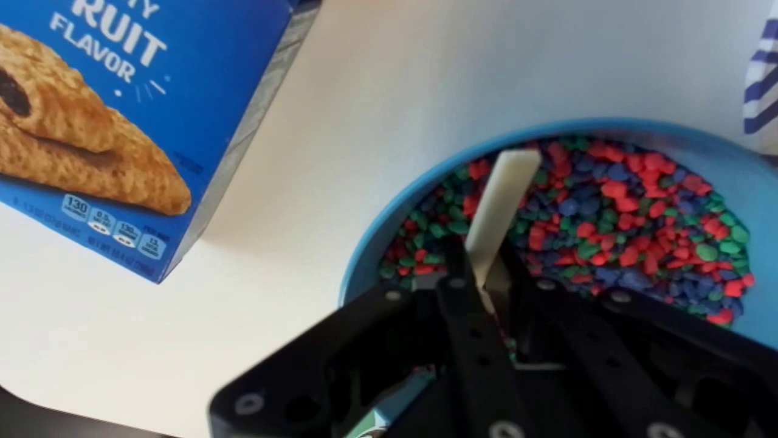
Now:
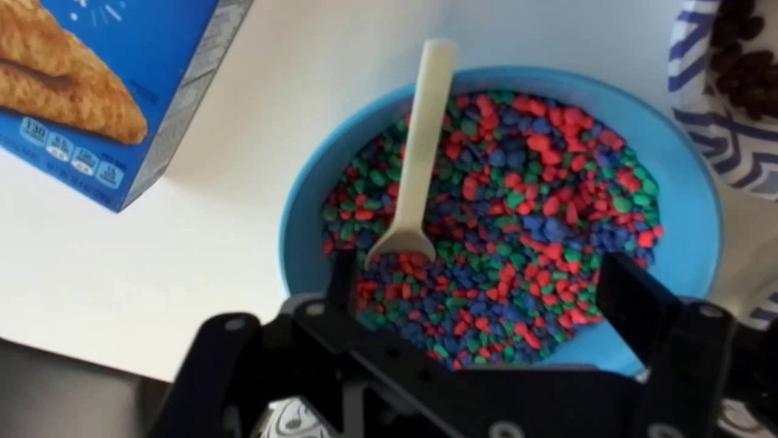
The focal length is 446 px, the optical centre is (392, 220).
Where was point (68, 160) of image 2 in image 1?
[110, 234]
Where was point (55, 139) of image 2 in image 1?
[96, 214]
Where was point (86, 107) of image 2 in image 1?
[128, 181]
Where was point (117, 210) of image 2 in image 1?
[158, 281]
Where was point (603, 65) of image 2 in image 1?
[661, 105]
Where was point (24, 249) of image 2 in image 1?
[59, 316]
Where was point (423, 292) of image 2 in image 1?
hidden
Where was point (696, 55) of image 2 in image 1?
[775, 96]
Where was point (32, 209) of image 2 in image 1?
[68, 276]
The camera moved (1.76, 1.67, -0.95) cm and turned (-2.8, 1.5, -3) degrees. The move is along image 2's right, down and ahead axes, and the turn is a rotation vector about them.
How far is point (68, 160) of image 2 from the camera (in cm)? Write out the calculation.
Match in image 1: (110, 234)
Lens distortion: small
Without the rotation = (110, 234) rotated by (2.8, -1.5, 3) degrees = (93, 197)
Disparity in y = 197 − 160 = 37 px
Pixels from centre = 197 − 220 = -23 px
Depth = (focal length × move down − pixels from centre × move ahead) / disparity = (446 × 1.67 − (-23) × (-0.95)) / 37 = (744.82 − 21.85) / 37 = 722.97 / 37 = 19.5 cm
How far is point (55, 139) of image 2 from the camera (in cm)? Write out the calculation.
Match in image 1: (96, 214)
Lens distortion: small
Without the rotation = (96, 214) rotated by (2.8, -1.5, 3) degrees = (79, 176)
Disparity in y = 176 − 139 = 37 px
Pixels from centre = 176 − 220 = -44 px
Depth = (focal length × move down − pixels from centre × move ahead) / disparity = (446 × 1.67 − (-44) × (-0.95)) / 37 = (744.82 − 41.8) / 37 = 703.02 / 37 = 19.0 cm
